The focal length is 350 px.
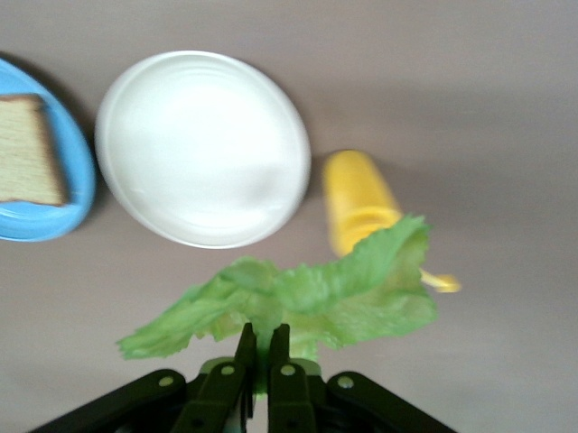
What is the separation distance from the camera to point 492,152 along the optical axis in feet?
1.145

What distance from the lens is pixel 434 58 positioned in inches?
12.29

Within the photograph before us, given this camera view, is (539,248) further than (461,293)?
No

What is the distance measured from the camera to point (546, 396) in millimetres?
537

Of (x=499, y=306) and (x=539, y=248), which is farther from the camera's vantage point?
(x=499, y=306)

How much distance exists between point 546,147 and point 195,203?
366 mm

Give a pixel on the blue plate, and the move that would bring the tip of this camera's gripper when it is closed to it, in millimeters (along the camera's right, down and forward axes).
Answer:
(77, 172), offset (-207, -106, 189)

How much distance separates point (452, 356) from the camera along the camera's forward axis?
19.63 inches

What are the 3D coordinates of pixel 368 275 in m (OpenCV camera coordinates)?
(0.029, 0.022, 0.130)

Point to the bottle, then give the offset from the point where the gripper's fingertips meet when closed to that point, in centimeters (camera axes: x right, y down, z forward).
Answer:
[359, 202], offset (6.0, -7.1, 9.0)

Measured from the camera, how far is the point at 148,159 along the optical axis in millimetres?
360

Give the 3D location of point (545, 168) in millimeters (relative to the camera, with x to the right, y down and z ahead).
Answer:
(261, -51, 355)

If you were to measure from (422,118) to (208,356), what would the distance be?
42.8 centimetres

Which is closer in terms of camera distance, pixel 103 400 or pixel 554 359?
pixel 103 400

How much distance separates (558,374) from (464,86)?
0.466m

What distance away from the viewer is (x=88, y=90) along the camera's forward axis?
33.3 cm

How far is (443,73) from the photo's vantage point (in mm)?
318

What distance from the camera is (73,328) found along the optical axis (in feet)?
1.605

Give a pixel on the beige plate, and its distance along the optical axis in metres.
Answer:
[202, 148], 0.355 metres

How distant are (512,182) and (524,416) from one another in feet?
1.438
